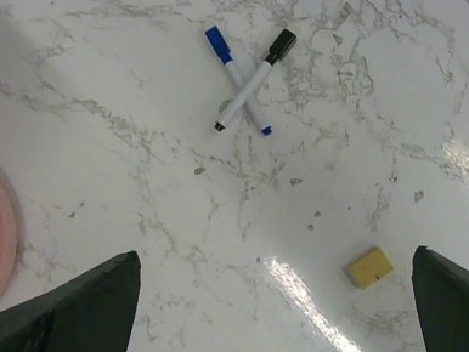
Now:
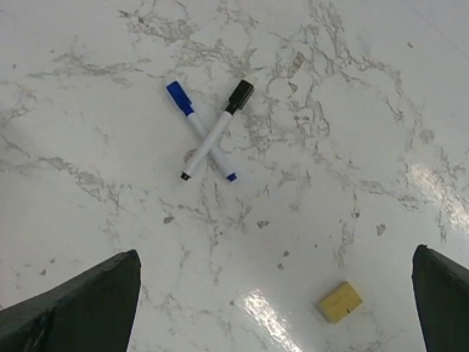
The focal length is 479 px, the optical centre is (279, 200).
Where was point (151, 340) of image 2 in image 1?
[175, 290]
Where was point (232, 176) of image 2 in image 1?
[267, 130]
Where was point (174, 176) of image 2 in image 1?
[208, 126]
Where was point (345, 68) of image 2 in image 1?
[395, 22]
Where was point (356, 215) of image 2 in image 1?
[394, 179]
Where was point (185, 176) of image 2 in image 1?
[219, 127]
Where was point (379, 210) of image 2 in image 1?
[419, 176]
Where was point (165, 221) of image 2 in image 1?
[196, 172]
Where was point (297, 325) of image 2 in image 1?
[323, 288]
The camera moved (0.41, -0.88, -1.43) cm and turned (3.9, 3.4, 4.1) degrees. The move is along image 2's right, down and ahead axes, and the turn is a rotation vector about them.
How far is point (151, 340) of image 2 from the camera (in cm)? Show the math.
Match in image 1: (175, 290)
Lens distortion: small
Corrected for the turn = (175, 290) rotated by (-3.9, -3.4, -4.1) degrees = (151, 334)
Shift in y = 334 - 340 = -6 px, too small to triangulate
Estimated depth ≈ 42.2 cm
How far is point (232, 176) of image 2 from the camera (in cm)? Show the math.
Match in image 1: (267, 130)
Lens distortion: small
Corrected for the turn = (267, 130) rotated by (-3.9, -3.4, -4.1) degrees = (235, 165)
Shift in y = 165 - 176 = -11 px
Pixels from centre = 165 - 200 = -35 px
Depth = (focal length · move down - pixels from centre · move ahead) / shift = (479 · (-0.88) - (-35) · (-1.43)) / (-11) = (-421.52 - 50.05) / (-11) = -471.57 / (-11) = 42.9 cm
